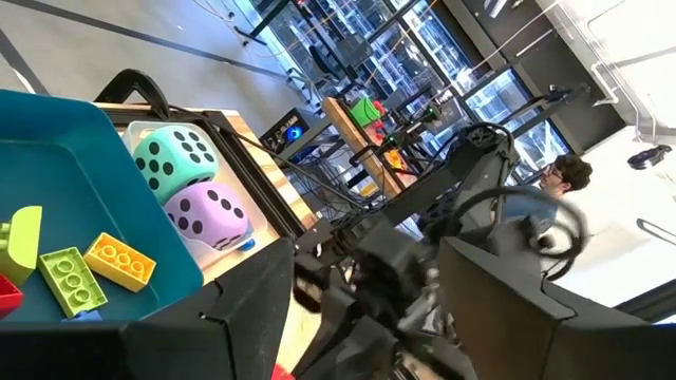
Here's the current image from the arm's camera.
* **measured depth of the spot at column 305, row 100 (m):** 4.58
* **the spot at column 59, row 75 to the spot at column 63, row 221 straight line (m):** 1.77
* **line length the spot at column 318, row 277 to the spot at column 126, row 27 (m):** 2.75
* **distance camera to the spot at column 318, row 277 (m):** 0.32
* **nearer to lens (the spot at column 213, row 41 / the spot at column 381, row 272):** spot at column 381, row 272
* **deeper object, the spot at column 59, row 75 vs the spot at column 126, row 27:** spot at column 126, row 27
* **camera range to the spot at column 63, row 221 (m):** 0.36
